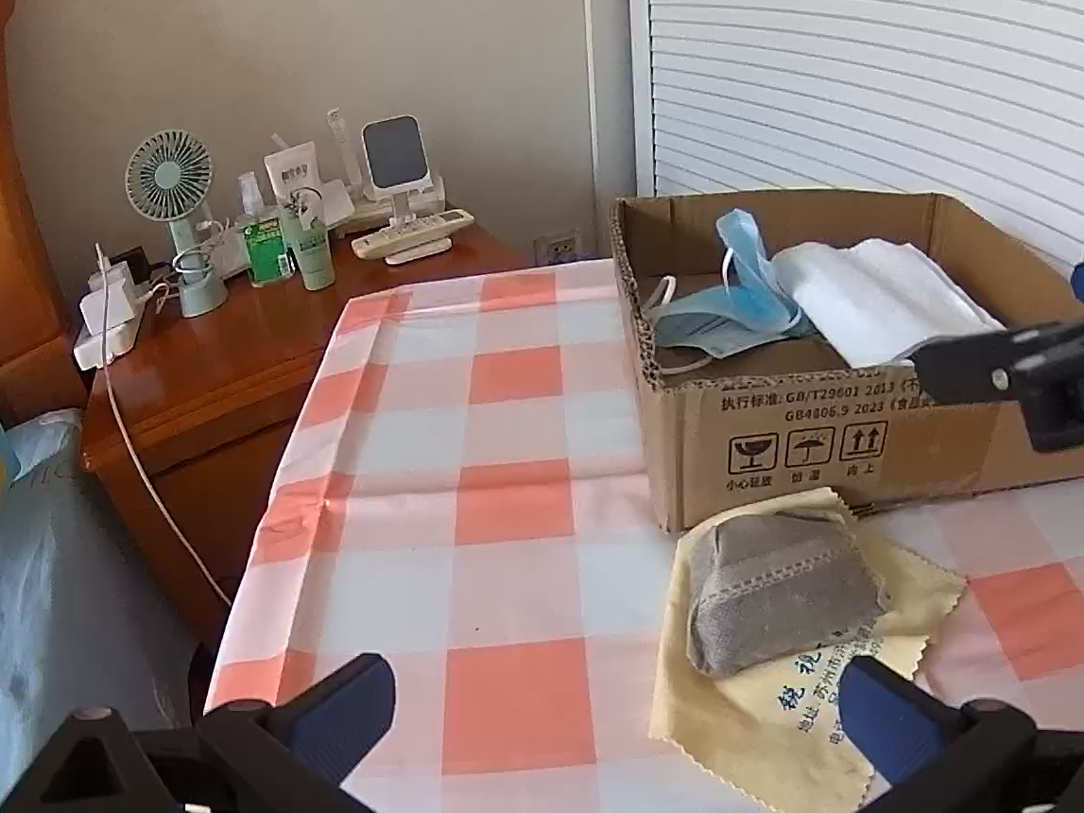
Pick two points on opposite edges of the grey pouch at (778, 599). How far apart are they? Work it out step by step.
Physical span ≈ 5.6 cm
Opposite edges: (754, 514), (794, 652)
Apparent span = √((794 − 754)² + (652 − 514)²) = 144 px
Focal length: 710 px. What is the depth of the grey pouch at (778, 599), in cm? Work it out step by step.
Distance from the camera = focal length × physical span ÷ apparent span = 710 × 5.6 ÷ 144 = 27.6 cm
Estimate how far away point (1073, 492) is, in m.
0.312
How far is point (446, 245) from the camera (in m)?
0.723
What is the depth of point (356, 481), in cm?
34.8
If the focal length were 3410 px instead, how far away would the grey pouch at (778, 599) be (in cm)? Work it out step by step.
Distance from the camera = focal length × physical span ÷ apparent span = 3410 × 5.6 ÷ 144 = 132.6 cm
